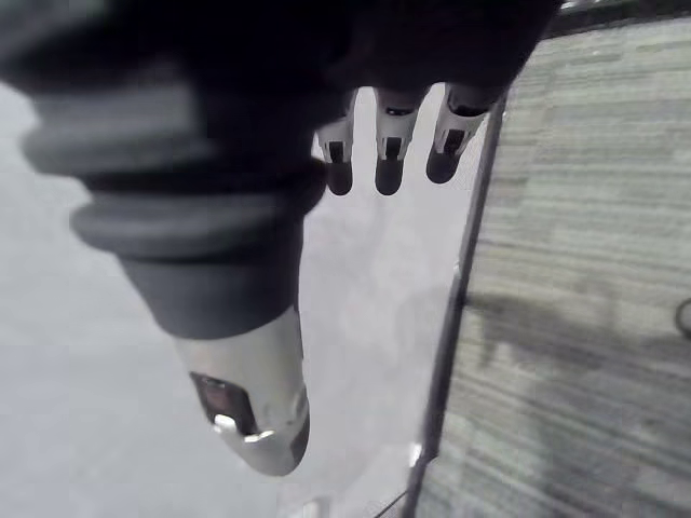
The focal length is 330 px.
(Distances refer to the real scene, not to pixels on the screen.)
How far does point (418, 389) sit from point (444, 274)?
0.197 metres

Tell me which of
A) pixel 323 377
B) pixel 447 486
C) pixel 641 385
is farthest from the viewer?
pixel 447 486

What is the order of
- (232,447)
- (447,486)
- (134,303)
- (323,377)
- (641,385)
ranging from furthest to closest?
1. (447,486)
2. (641,385)
3. (323,377)
4. (134,303)
5. (232,447)

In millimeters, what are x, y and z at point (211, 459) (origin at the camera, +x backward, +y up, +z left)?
(-243, -141, 94)

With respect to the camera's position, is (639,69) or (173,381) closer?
(173,381)

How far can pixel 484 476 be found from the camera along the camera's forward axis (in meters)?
0.550

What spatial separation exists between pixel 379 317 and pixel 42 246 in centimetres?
32.1

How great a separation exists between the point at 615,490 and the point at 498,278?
340 mm

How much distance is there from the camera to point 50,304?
154 mm

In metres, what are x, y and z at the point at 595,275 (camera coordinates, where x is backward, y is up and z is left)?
(-0.495, -0.007, -0.396)

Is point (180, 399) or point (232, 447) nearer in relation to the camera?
point (232, 447)

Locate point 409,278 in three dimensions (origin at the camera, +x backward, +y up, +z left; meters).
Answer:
(-0.442, -0.011, -0.099)

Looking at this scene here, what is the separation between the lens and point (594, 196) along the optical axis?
0.508m

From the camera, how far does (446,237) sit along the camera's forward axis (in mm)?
518

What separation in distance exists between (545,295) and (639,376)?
0.522ft

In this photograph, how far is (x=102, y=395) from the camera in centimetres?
17.8

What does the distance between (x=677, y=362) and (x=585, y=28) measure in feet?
1.785

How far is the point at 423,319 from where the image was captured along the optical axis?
50.7cm

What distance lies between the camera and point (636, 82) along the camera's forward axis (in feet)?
1.614

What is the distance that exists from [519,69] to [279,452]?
0.341ft

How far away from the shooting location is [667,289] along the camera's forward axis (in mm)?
443

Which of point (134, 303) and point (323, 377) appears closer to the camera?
point (134, 303)

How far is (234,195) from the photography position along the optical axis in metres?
0.047
